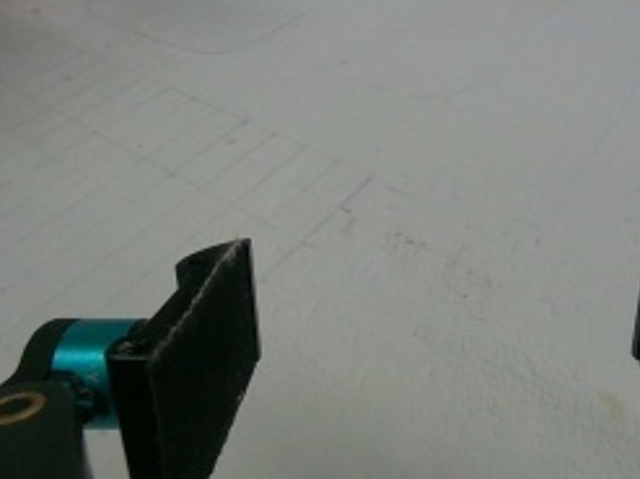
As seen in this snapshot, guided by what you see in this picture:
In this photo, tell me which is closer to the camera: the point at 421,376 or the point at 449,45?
the point at 421,376

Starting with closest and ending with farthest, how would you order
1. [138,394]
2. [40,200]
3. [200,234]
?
[138,394] < [200,234] < [40,200]

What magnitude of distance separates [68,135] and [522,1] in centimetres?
28.0

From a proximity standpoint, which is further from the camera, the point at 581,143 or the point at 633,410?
the point at 581,143

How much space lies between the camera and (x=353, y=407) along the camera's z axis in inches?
6.83

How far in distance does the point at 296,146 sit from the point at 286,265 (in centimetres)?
7.5

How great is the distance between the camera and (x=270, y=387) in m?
0.18

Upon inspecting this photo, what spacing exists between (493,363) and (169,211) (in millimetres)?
148

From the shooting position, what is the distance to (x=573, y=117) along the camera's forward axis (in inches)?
10.33

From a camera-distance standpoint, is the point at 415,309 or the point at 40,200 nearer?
the point at 415,309

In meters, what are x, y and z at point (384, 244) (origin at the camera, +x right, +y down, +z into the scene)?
(0.026, 0.002, 0.219)

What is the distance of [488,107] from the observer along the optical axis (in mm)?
275

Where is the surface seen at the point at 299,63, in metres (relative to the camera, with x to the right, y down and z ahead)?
(-0.011, -0.099, 0.323)

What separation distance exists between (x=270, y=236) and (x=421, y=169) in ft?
0.24

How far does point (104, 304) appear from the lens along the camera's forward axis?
0.706 ft

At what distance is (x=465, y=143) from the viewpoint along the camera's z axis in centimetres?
25.7

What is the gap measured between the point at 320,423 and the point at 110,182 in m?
0.15

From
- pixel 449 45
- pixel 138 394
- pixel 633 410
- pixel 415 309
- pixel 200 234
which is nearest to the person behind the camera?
pixel 138 394

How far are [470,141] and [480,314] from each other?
100mm

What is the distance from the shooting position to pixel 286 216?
23.7 centimetres

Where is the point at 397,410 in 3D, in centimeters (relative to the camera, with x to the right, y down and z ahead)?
(2.4, 5.3, 17.1)

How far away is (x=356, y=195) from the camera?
24.1cm

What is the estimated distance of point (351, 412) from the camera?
0.565 ft
